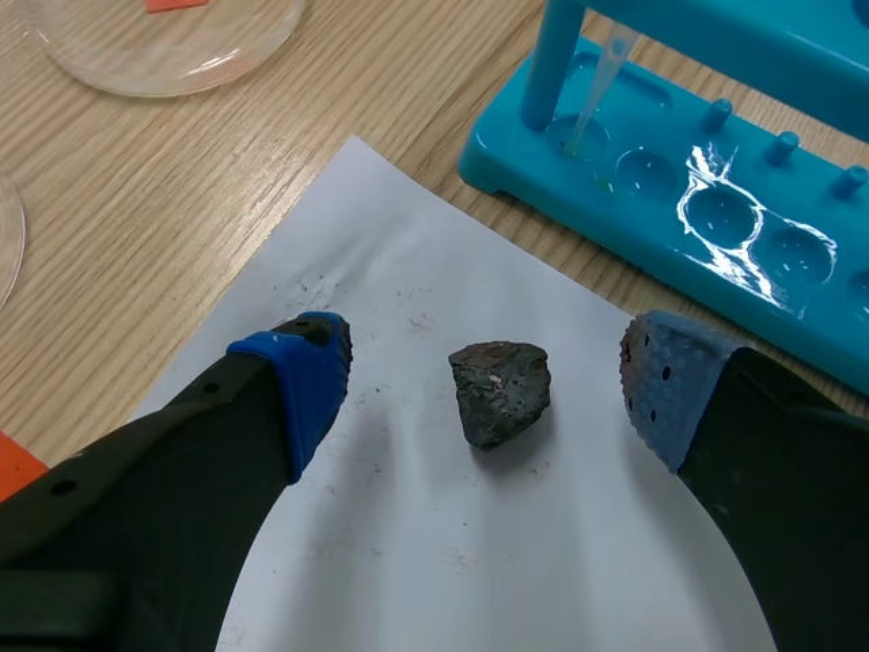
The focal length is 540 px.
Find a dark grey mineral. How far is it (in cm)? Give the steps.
Pixel: (498, 391)
Edge pixels: (494, 341), (514, 438)
Size in the image = √((514 - 494)² + (438 - 341)²) = 99 px
Real size ≈ 2.3 cm
Depth = focal length × real size / size in the image = 540 × 2.3 / 99 = 12.5 cm
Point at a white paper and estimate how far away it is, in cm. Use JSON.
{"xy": [409, 544], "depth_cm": 12.3}
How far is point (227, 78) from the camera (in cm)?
16.9
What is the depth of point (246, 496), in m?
0.090
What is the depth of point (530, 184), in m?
0.143
